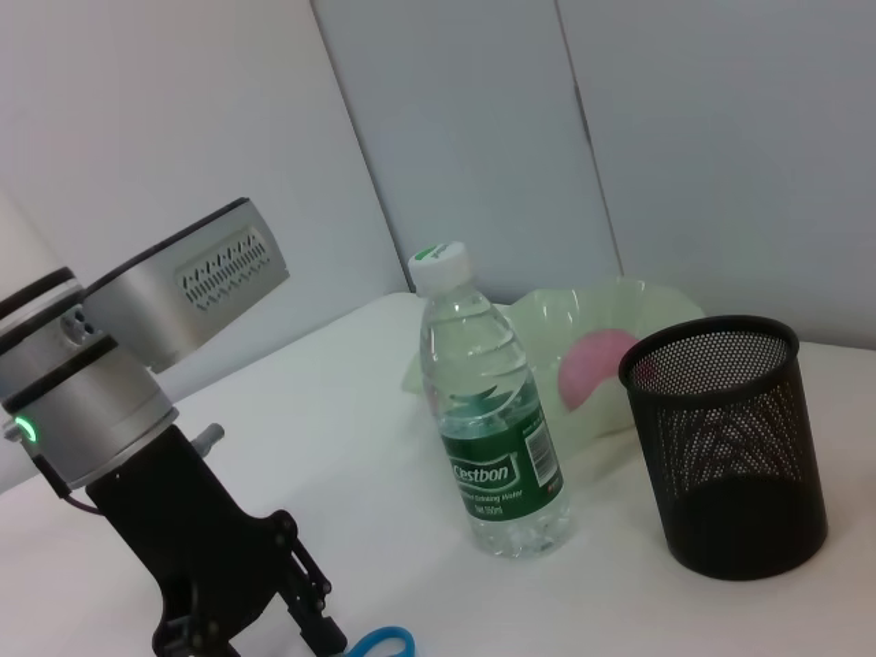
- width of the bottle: 6 cm.
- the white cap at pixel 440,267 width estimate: 3 cm.
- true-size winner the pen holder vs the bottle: The bottle.
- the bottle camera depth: 43 cm.
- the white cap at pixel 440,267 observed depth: 42 cm.
